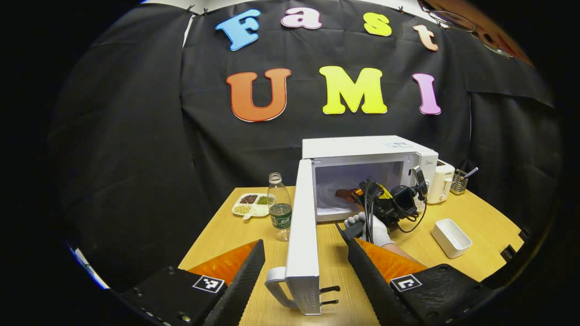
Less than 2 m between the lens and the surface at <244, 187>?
yes

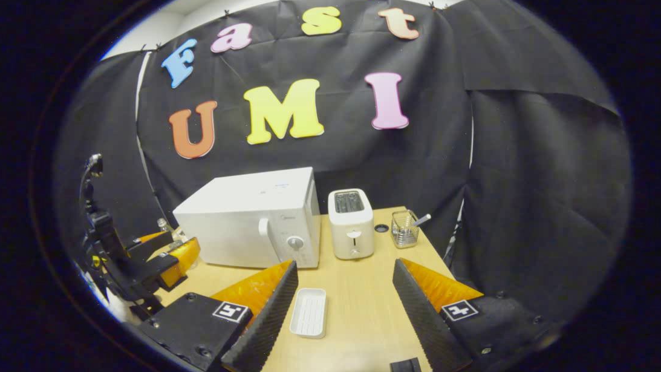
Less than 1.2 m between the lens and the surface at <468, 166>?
yes

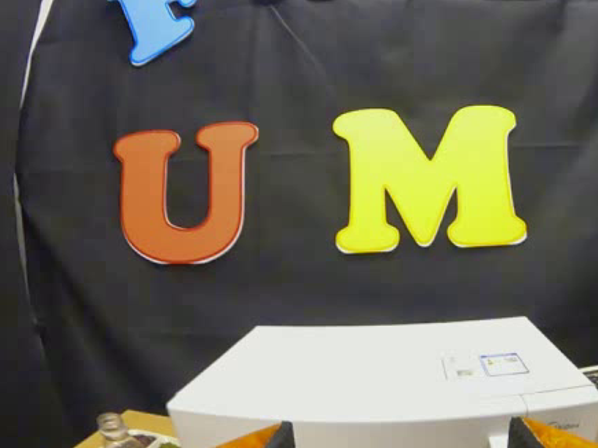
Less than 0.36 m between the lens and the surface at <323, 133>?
no

